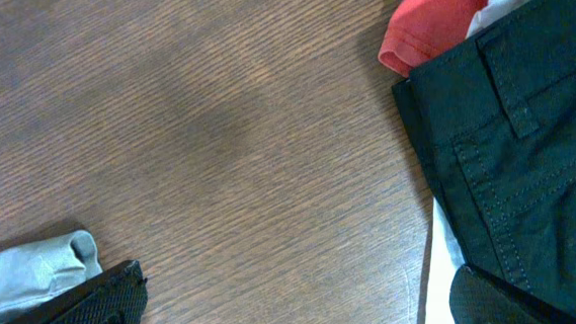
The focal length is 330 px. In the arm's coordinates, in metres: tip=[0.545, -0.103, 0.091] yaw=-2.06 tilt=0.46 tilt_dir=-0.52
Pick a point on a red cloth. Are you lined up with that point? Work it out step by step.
Red cloth: at (432, 16)
Where the gripper would land: (296, 224)
Gap right in the picture ≈ 0.075 m
Gap up in the picture ≈ 0.116 m
Picture right, in the arm's axes = (cos(yaw), sin(yaw)) = (cos(-2.06), sin(-2.06)) = (-0.470, -0.883)
Picture up, in the arm's axes = (-sin(yaw), cos(yaw)) = (0.883, -0.470)
Move = gap right × picture right + gap up × picture up = 0.075 × (-0.470, -0.883) + 0.116 × (0.883, -0.470) = (0.067, -0.121) m
Target = tip + move = (0.545, -0.103) + (0.067, -0.121) = (0.612, -0.224) m
Length of the move = √(0.067² + (-0.121)²) = 0.138 m
Lined up (within 0.02 m)? 0.138 ≥ 0.02, so no
